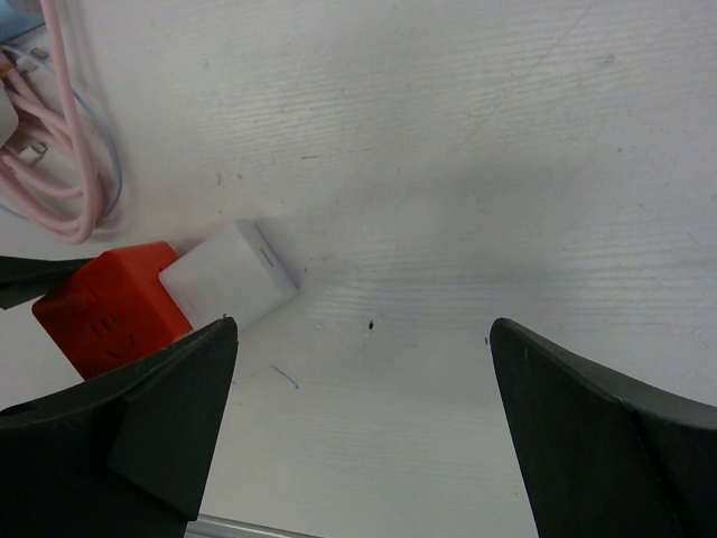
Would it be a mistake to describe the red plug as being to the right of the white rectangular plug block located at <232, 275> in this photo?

Yes.

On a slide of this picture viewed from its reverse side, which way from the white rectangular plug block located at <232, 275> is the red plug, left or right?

Right.

